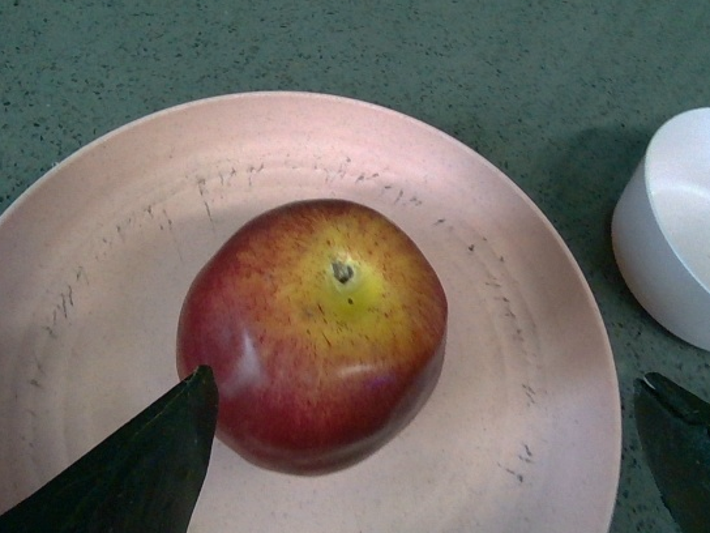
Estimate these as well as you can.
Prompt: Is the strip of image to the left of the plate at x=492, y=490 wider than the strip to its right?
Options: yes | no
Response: yes

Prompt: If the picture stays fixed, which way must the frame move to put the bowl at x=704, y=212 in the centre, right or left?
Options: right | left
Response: right

